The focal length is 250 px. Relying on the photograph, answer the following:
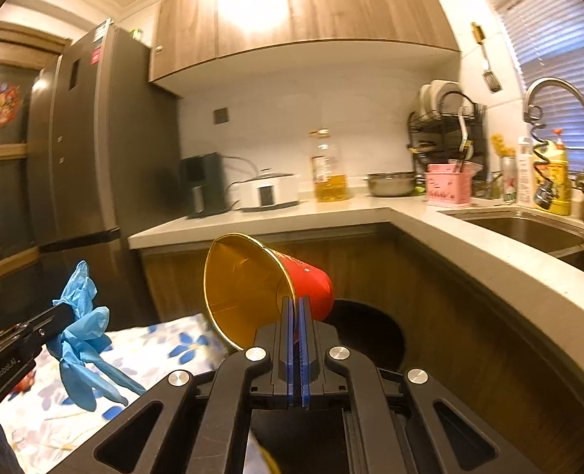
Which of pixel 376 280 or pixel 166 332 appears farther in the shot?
pixel 376 280

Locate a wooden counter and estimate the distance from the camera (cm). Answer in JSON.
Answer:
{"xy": [478, 271], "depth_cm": 28.1}

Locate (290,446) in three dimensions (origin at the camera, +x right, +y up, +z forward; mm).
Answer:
(-2, -237, 211)

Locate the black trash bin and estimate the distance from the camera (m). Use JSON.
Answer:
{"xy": [369, 331], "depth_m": 0.348}

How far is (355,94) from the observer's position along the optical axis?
1185 mm

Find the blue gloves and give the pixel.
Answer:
[81,327]

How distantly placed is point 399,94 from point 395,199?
2.333ft

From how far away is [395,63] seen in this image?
1.040m

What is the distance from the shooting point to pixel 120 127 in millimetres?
782

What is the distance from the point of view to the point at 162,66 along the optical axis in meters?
0.888

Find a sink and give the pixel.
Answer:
(531,230)

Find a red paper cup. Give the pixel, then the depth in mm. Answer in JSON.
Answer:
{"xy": [255, 286], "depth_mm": 165}

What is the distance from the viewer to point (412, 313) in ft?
2.127

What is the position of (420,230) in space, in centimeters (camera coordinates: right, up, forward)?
(28.4, 1.5, 50.1)

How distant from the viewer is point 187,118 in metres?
1.281

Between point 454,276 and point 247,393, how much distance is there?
1.538ft

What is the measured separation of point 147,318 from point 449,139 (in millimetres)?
1543

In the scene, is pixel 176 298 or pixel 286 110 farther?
pixel 286 110

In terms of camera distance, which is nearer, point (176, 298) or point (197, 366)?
point (197, 366)

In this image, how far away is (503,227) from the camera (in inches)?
22.84

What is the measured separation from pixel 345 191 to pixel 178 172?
0.915 metres

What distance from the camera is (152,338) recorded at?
452 millimetres
